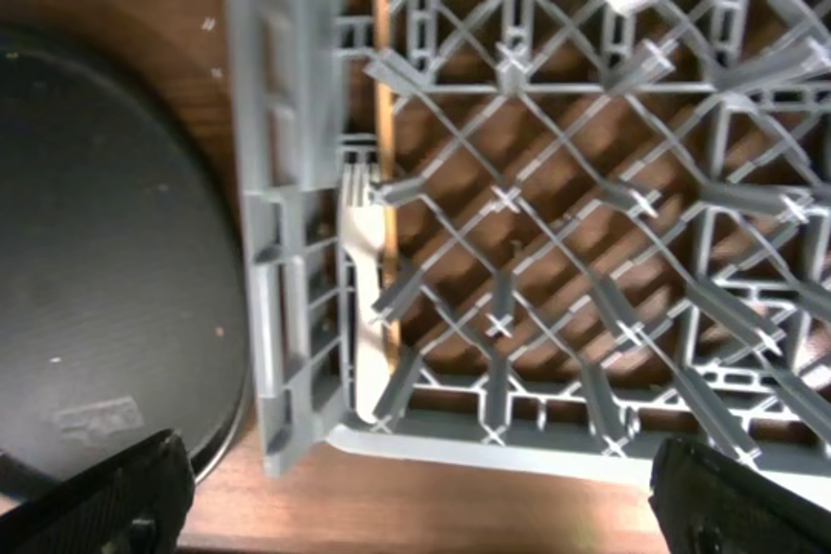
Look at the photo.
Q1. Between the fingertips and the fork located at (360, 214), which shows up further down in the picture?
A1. The fingertips.

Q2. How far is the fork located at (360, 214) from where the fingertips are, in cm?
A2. 20.5cm.

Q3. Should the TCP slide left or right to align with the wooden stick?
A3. Left.

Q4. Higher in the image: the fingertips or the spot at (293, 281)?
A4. The spot at (293, 281).

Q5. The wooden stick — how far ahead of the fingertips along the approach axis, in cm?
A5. 20.9cm.

